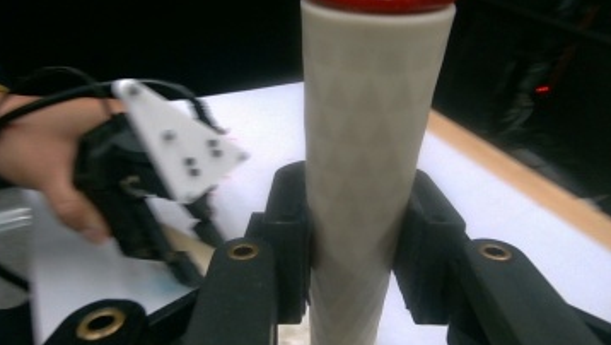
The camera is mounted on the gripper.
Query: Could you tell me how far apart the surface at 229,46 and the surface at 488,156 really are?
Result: 96.3 centimeters.
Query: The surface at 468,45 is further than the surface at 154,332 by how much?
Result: 132.2 centimeters.
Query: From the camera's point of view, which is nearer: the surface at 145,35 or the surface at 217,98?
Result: The surface at 217,98.
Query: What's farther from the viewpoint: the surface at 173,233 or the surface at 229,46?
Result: The surface at 229,46.
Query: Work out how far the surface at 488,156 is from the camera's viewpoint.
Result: 54.8 centimeters.
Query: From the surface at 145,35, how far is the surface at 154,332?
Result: 119.6 centimeters.
